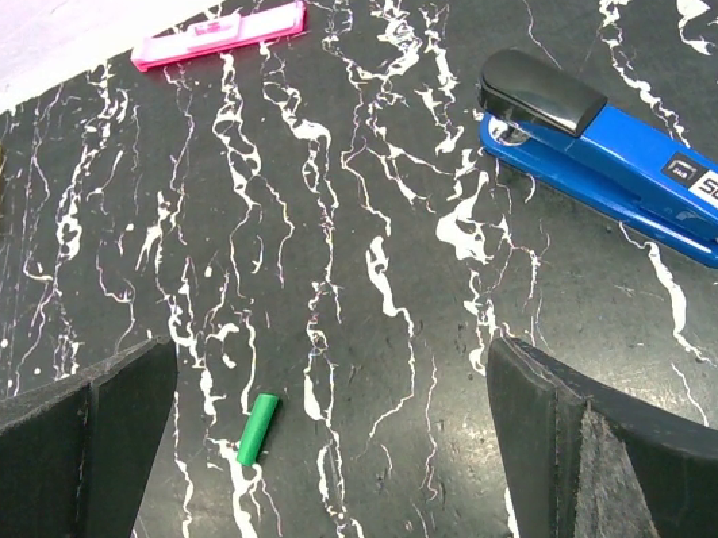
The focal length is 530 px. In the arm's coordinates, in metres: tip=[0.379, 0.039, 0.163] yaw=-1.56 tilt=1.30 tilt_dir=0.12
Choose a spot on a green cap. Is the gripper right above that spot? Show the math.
Green cap: at (267, 403)
Spot straight below the gripper: (445, 420)
Error right in the picture ≈ -0.100 m
Error up in the picture ≈ 0.014 m
Picture right, in the arm's axes = (cos(yaw), sin(yaw)) = (cos(-1.56), sin(-1.56)) = (0.011, -1.000)
Picture up, in the arm's axes = (-sin(yaw), cos(yaw)) = (1.000, 0.011)
Move = error right · picture right + error up · picture up = -0.100 · (0.011, -1.000) + 0.014 · (1.000, 0.011) = (0.013, 0.100) m
Goal = tip + move = (0.379, 0.039) + (0.013, 0.100) = (0.392, 0.139) m
Length of the move = √(0.013² + 0.100²) = 0.101 m
Lined up (within 0.02 m)? 0.101 ≥ 0.02, so no
